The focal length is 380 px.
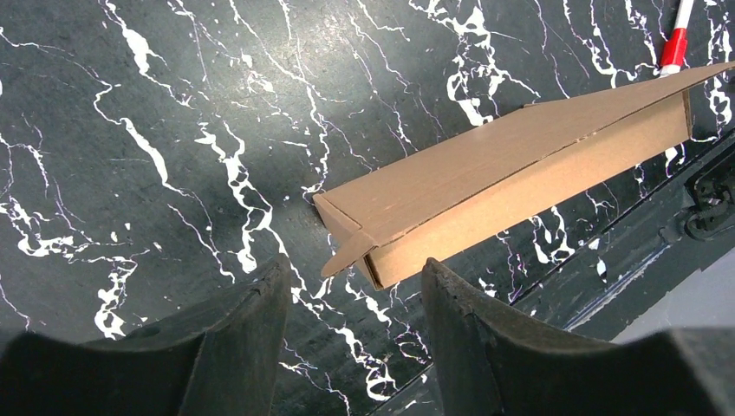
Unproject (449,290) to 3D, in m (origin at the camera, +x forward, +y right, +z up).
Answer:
(0.099, 0.023, -0.021)

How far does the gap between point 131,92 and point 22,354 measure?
26.0 cm

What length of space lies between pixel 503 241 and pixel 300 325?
198 mm

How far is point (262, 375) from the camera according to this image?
103mm

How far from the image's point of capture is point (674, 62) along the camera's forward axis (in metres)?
0.349

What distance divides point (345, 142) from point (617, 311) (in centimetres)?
35.3

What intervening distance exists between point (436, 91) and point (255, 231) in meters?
0.182

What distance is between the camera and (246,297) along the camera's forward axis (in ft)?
0.307

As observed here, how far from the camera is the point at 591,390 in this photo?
0.044m

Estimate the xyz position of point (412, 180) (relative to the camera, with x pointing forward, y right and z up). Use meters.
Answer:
(0.216, 0.030, 0.018)

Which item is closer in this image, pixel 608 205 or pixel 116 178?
pixel 116 178

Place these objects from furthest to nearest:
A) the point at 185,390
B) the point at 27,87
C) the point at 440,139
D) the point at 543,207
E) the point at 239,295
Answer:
the point at 440,139 → the point at 27,87 → the point at 543,207 → the point at 239,295 → the point at 185,390

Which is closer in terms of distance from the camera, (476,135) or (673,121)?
(673,121)

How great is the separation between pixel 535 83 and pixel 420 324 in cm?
23.7

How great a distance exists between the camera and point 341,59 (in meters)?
0.278

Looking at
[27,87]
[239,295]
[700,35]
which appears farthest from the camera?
[700,35]

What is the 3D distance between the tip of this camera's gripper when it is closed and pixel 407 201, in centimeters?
4.4

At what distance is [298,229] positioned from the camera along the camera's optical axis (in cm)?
29.4

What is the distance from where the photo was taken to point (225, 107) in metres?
0.263

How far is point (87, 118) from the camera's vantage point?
242mm

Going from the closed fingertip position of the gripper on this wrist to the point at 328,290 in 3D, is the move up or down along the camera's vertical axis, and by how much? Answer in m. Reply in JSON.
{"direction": "down", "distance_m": 0.048}

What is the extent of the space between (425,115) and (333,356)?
218 millimetres

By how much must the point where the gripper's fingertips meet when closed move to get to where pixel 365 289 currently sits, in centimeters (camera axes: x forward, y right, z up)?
(17.0, 0.6, -4.9)

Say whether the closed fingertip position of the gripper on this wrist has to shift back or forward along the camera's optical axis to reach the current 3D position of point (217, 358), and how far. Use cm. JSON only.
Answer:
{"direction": "back", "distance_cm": 7.8}

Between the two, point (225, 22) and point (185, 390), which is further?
point (225, 22)

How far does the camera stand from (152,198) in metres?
0.262

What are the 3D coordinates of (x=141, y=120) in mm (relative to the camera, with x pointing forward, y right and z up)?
(251, -148, 61)
